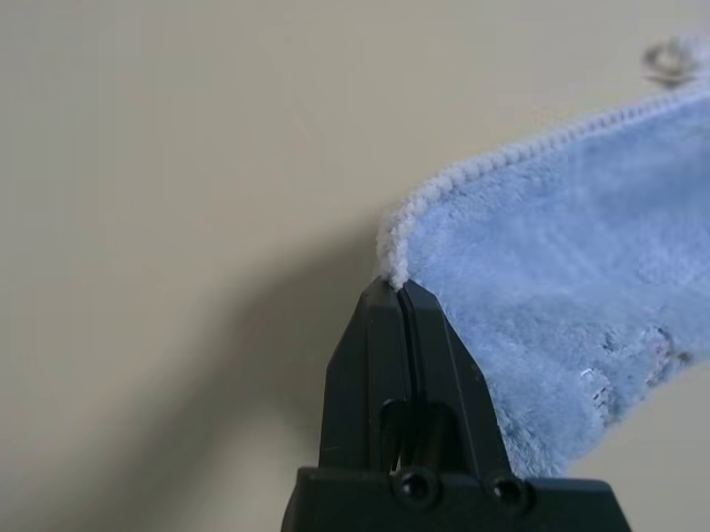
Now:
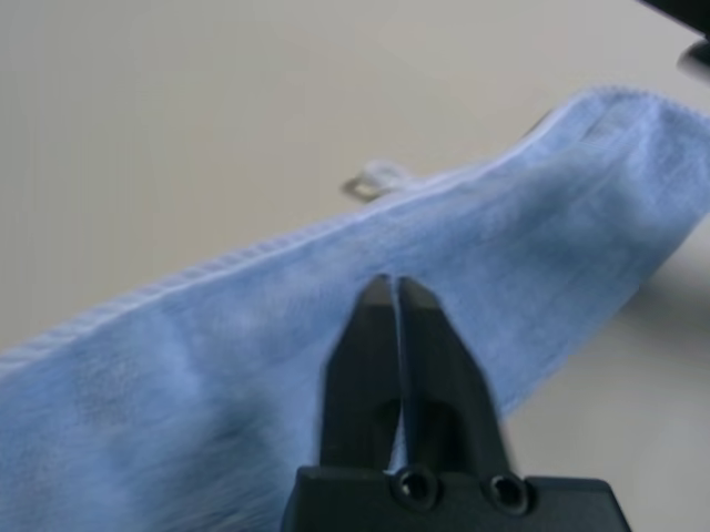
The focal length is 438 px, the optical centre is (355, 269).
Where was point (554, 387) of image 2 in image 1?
out of view
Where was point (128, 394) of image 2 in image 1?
[526, 224]
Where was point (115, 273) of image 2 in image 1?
[460, 119]
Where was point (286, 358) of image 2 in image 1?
[637, 208]
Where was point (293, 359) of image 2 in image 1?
[642, 210]
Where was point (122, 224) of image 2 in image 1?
[455, 71]
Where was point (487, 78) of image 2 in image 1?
out of view
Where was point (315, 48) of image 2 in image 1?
out of view
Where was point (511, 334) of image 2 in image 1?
out of view
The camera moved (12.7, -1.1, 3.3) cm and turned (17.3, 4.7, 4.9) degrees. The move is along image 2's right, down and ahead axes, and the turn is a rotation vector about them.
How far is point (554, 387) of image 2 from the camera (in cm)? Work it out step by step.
Same point in image 1: out of view, so can't triangulate
Estimated depth ≈ 19.1 cm
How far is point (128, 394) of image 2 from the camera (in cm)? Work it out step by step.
Same point in image 1: (526, 224)
Lens distortion: small
With the camera's turn undone = (526, 224) rotated by (-17.3, -4.7, -4.9) degrees = (488, 344)
Parallax in x = 488 − 128 = 360 px
Pixels from centre = 488 − 355 = 133 px
Depth = (focal length × move right − pixels from centre × move ahead) ÷ parallax = (438 × 12.7 − 133 × 3.3) ÷ 360 = (5562.6 − 438.9) ÷ 360 = 5123.7 ÷ 360 = 14.2 cm
